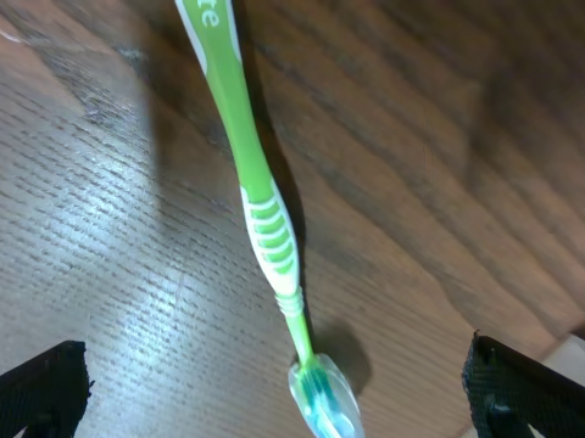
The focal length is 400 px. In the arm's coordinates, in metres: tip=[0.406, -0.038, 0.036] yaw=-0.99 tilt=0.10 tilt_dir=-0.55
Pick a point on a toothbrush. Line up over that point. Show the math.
Toothbrush: at (321, 391)
Going straight down, the gripper lands at: (254, 265)
Offset right in the picture ≈ 0.022 m
Offset up in the picture ≈ -0.042 m
Picture right, in the arm's axes = (cos(yaw), sin(yaw)) = (cos(-0.99), sin(-0.99)) = (0.549, -0.836)
Picture up, in the arm's axes = (-sin(yaw), cos(yaw)) = (0.836, 0.549)
Move = offset right × picture right + offset up × picture up = 0.022 × (0.549, -0.836) + (-0.042) × (0.836, 0.549) = (-0.023, -0.041) m
New position = tip + move = (0.406, -0.038) + (-0.023, -0.041) = (0.383, -0.079) m
Distance to move = √((-0.023)² + (-0.041)²) = 0.047 m
Lined up before the move (within 0.02 m)? 0.047 ≥ 0.02, so no
